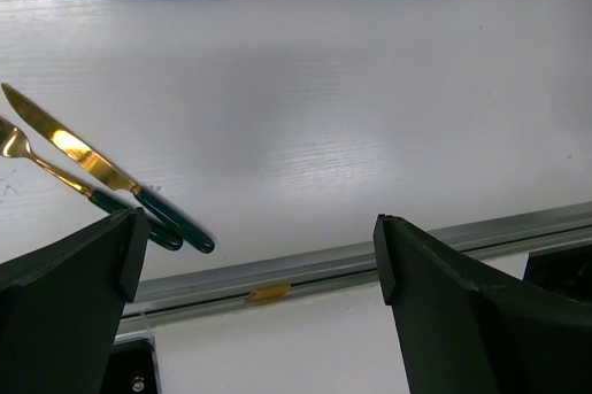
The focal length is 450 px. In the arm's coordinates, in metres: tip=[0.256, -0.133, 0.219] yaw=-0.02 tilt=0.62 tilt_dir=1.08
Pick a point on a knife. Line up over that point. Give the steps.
Knife: at (93, 162)
Where the gripper would land: (182, 105)
Gap right in the picture: about -0.067 m
Gap up in the picture: about -0.039 m
Picture right, in the arm's axes = (cos(yaw), sin(yaw)) = (cos(-0.02), sin(-0.02)) = (1.000, -0.020)
Picture up, in the arm's axes = (-sin(yaw), cos(yaw)) = (0.020, 1.000)
Move = gap right * picture right + gap up * picture up = -0.067 * (1.000, -0.020) + (-0.039) * (0.020, 1.000) = (-0.068, -0.038) m
Target = tip + move = (0.256, -0.133) + (-0.068, -0.038) = (0.188, -0.171) m
Length of the move = sqrt((-0.068)^2 + (-0.038)^2) = 0.078 m
Lined up before the move (within 0.02 m)? 0.078 >= 0.02, so no
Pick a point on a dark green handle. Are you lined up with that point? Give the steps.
Dark green handle: at (195, 236)
Where the gripper would land: (182, 105)
Gap right in the picture: about 0.004 m
Gap up in the picture: about -0.107 m
Picture right, in the arm's axes = (cos(yaw), sin(yaw)) = (cos(-0.02), sin(-0.02)) = (1.000, -0.020)
Picture up, in the arm's axes = (-sin(yaw), cos(yaw)) = (0.020, 1.000)
Move = gap right * picture right + gap up * picture up = 0.004 * (1.000, -0.020) + (-0.107) * (0.020, 1.000) = (0.002, -0.107) m
Target = tip + move = (0.256, -0.133) + (0.002, -0.107) = (0.258, -0.240) m
Length of the move = sqrt(0.002^2 + (-0.107)^2) = 0.107 m
Lined up (within 0.02 m)? 0.107 >= 0.02, so no
